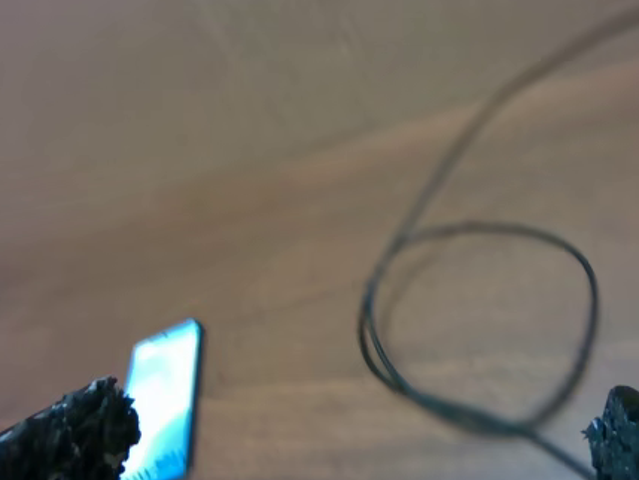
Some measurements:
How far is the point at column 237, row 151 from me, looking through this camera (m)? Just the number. 0.712
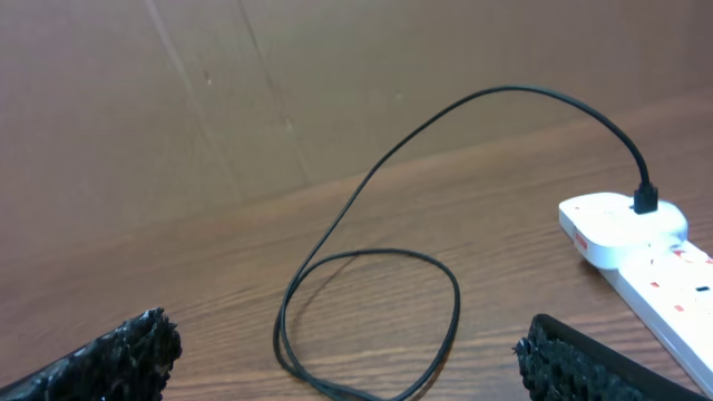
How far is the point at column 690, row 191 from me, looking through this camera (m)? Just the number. 0.351
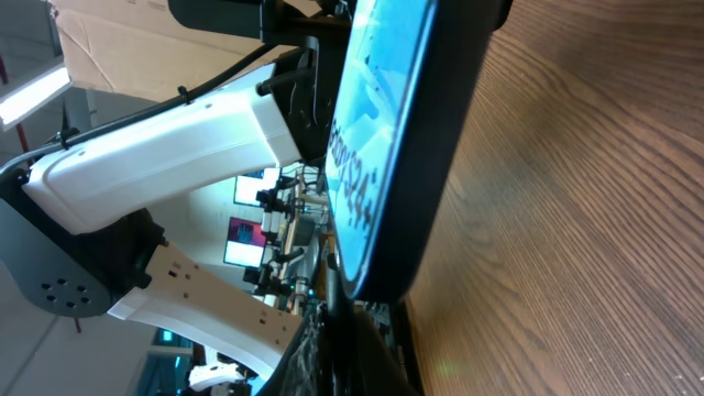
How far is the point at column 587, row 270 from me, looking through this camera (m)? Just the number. 0.245
